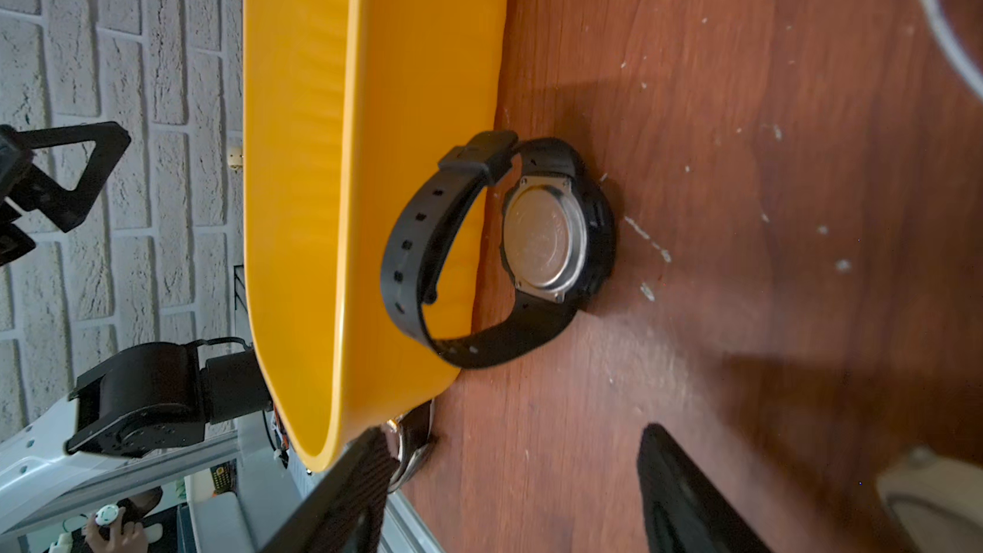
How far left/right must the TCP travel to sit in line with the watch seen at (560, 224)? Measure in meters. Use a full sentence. Centering the tool tip on the watch seen at (560, 224) calls for a sideways translation of 0.011 meters to the right.
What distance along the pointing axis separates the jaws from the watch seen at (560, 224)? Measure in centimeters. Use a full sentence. The approach depth from the fingertips to the watch seen at (560, 224) is about 4.3 centimeters.
